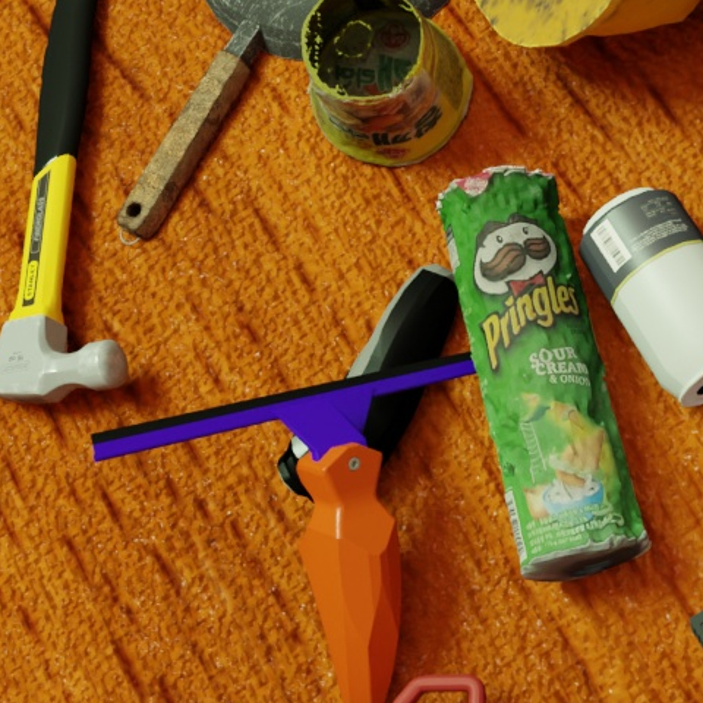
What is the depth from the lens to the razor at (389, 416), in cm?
77.1
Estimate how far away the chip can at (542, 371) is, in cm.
73.6
